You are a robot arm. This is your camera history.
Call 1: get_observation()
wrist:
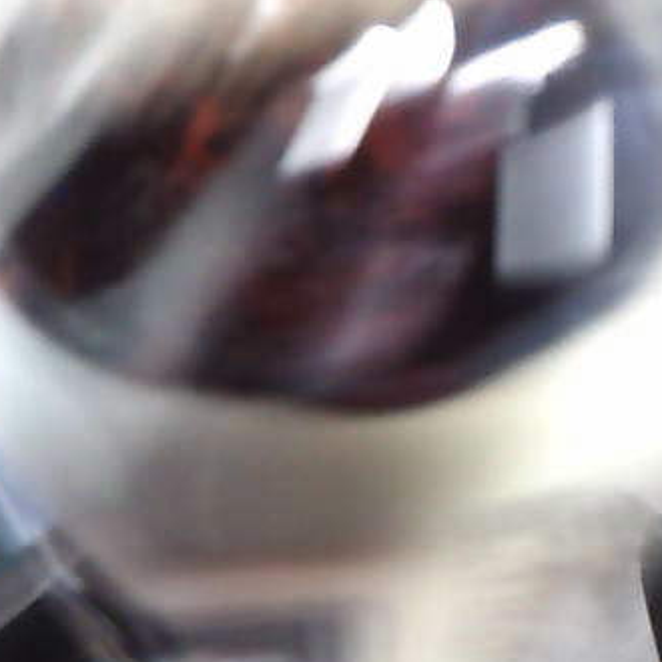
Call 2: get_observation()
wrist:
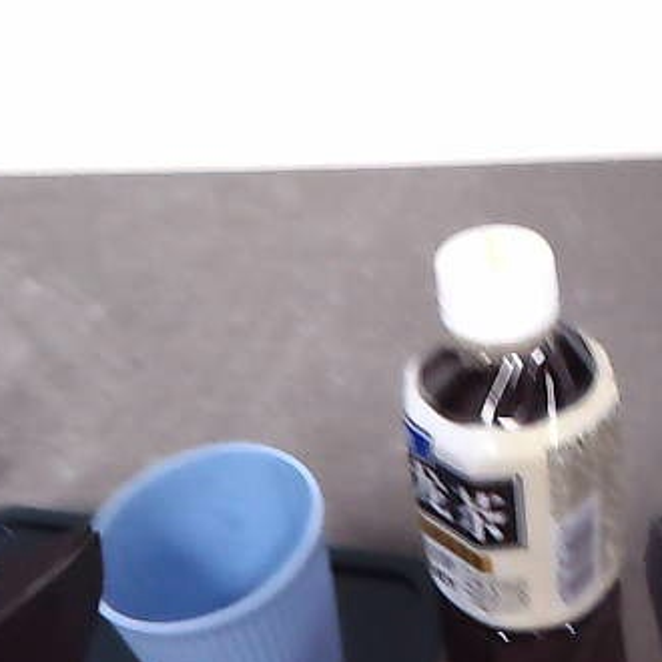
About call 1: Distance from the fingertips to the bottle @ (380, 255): 6.9 inches.
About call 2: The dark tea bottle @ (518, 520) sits 5.0 inches from the gripper's fingertips.
